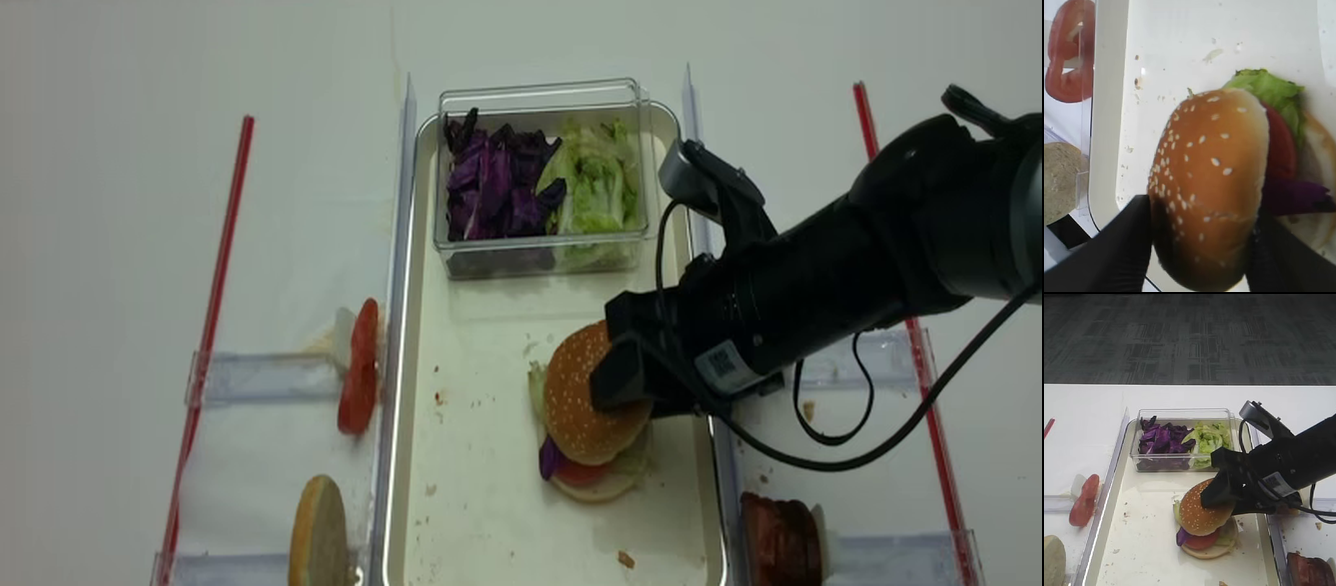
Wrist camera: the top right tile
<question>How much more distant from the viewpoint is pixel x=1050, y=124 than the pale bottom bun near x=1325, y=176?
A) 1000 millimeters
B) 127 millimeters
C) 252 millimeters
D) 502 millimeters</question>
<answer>C) 252 millimeters</answer>
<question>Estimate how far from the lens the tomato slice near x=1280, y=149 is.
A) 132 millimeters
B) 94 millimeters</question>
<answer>A) 132 millimeters</answer>
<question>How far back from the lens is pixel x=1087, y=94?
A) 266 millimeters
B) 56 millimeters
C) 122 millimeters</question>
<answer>A) 266 millimeters</answer>
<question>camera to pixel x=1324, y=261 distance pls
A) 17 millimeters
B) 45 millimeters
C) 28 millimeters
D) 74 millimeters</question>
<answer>D) 74 millimeters</answer>
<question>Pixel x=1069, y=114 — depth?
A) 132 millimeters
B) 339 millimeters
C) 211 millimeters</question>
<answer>B) 339 millimeters</answer>
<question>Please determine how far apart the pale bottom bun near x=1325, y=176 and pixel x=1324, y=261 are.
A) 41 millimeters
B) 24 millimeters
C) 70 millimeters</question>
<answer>C) 70 millimeters</answer>
